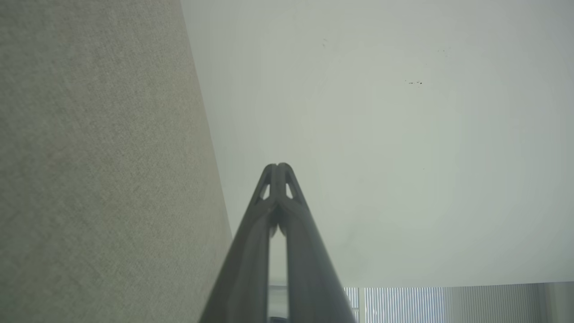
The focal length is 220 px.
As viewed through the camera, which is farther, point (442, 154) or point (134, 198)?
point (442, 154)

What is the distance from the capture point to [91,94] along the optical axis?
0.492 ft

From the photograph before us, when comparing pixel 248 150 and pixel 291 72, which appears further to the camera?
pixel 248 150

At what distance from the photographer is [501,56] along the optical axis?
20.62 inches

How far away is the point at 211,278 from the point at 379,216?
70.6 centimetres

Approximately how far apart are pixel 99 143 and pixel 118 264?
3.99 inches

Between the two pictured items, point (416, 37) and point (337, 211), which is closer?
point (416, 37)

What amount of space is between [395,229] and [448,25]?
0.756 meters

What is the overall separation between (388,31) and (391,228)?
0.751m

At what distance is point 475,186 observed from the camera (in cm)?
76.8

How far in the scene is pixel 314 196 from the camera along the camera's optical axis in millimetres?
817

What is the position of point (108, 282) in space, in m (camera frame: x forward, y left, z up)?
(0.166, 0.140, -0.103)

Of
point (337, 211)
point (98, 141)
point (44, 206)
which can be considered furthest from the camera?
point (337, 211)

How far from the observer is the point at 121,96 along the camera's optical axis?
177 mm

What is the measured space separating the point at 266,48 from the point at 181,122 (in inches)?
13.56

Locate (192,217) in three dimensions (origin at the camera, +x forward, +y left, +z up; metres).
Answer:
(0.308, 0.131, -0.091)

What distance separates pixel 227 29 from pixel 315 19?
206mm

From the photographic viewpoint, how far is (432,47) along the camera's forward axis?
524 mm

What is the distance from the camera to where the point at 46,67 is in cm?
11.9

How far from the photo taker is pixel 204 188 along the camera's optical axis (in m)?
0.353

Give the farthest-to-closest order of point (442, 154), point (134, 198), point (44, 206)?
1. point (442, 154)
2. point (134, 198)
3. point (44, 206)

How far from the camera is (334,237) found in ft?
3.114

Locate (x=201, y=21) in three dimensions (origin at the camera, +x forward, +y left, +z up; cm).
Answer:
(50.1, 19.4, 30.7)
